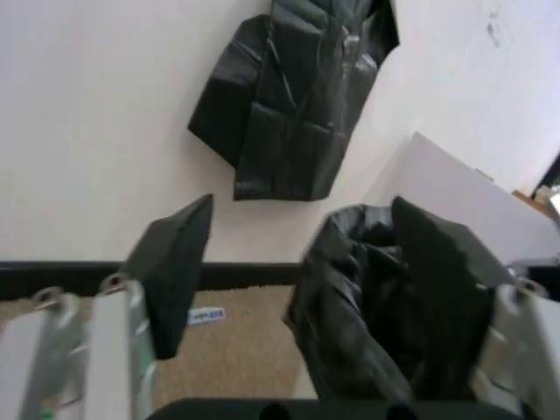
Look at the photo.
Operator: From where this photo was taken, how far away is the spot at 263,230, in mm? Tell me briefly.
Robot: Looks like 607 millimetres.
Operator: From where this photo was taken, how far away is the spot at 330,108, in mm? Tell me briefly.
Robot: Looks like 490 millimetres.
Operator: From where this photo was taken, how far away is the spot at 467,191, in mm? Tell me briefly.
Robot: Looks like 658 millimetres.
